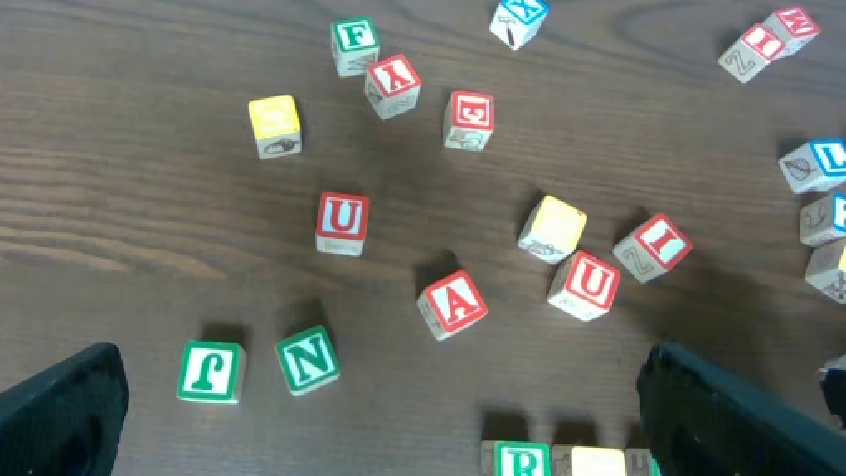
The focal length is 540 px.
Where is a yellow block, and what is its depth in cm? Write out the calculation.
Pixel: (272, 111)
Endpoints: (253, 121), (295, 112)
Span in the image = √((295 - 253)² + (121 - 112)²) = 43 px
True span ≈ 2.9 cm
Distance = focal length · true span / span in the image = 540 · 2.9 / 43 = 36.4 cm
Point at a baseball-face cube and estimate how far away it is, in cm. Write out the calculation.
Pixel: (392, 85)
Endpoints: (380, 61), (405, 112)
Span in the image = √((405 - 380)² + (112 - 61)²) = 57 px
True span ≈ 4.1 cm
Distance = focal length · true span / span in the image = 540 · 4.1 / 57 = 38.8 cm
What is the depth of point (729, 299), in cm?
36.9
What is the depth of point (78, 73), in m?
0.396
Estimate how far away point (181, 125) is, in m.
0.385
